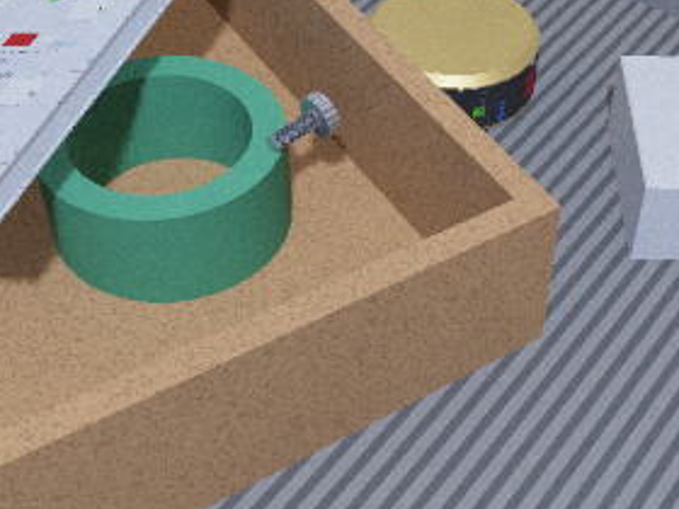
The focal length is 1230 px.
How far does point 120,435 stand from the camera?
15.79 inches

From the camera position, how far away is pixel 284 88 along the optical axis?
61.8cm

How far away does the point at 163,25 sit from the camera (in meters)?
0.655

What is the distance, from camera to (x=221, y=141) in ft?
1.864

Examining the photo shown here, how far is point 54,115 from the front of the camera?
47.3 centimetres

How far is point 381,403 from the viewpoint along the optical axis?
1.552 feet

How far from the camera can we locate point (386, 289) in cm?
42.7
